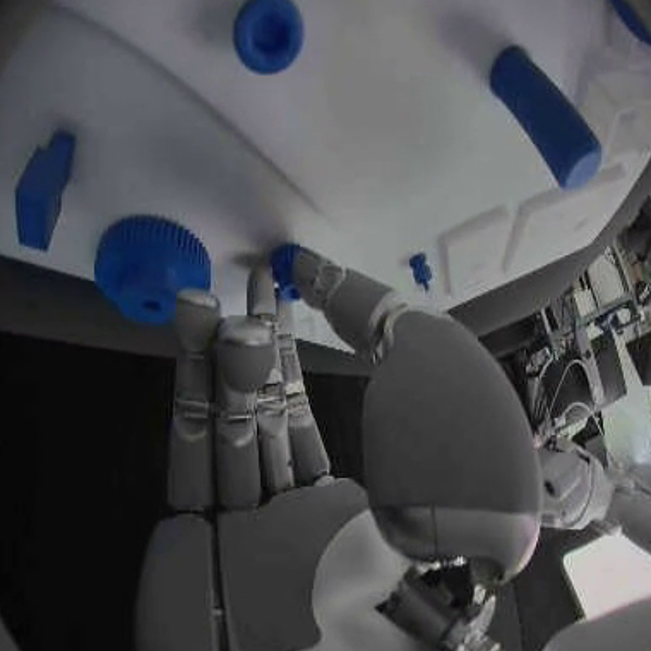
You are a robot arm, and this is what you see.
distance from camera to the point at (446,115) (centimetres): 6
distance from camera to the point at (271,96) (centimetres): 5
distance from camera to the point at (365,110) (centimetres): 6
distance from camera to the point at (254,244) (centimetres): 12
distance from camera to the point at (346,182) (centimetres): 9
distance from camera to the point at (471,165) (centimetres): 9
